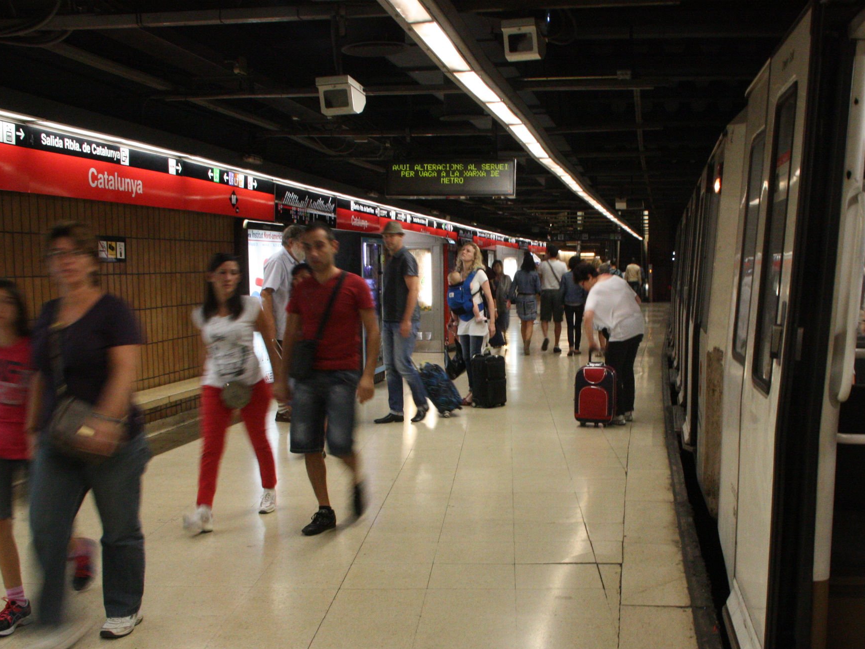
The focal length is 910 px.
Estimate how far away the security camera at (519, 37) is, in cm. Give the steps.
Endpoints: (522, 18), (522, 61)
True size ≈ 29.2 cm
Size in the image = 61 − 18 = 43 px
Depth = focal length × true size / size in the image = 910 × 29.2 / 43 = 618.0 cm
